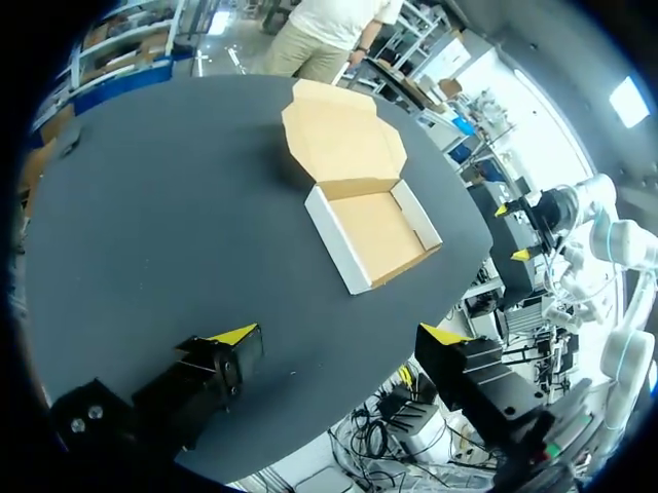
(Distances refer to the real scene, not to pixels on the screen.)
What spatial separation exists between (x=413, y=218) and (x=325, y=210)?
0.666 ft

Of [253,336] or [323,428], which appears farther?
[323,428]

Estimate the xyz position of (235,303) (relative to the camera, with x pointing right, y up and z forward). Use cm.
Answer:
(-10.6, -5.1, 20.2)

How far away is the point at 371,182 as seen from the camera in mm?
341

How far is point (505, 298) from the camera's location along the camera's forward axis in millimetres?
1029

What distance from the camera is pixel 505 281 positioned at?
39.95 inches

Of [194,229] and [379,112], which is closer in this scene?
[194,229]

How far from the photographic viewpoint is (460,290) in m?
0.410

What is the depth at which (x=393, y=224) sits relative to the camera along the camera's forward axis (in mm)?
373

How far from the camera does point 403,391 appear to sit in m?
0.970

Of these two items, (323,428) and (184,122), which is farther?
(184,122)

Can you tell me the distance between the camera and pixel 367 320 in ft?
0.890

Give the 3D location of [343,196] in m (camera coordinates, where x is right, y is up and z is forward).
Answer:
(0.008, 0.090, 0.332)

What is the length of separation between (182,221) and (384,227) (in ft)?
0.988

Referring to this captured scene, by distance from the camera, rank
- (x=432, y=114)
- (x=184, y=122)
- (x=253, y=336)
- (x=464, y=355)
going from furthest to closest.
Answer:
(x=432, y=114)
(x=184, y=122)
(x=253, y=336)
(x=464, y=355)

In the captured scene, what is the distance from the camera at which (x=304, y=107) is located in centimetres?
25.7

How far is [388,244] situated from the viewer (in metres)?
0.346

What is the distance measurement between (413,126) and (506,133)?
13.203ft

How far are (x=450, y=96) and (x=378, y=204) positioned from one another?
56.92 inches

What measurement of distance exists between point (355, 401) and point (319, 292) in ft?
0.473

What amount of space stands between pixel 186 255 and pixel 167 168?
0.446 ft

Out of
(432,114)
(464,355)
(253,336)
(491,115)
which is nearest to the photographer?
(464,355)

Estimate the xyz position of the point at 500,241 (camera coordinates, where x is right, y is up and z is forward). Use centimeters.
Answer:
(92.9, 7.1, 99.5)
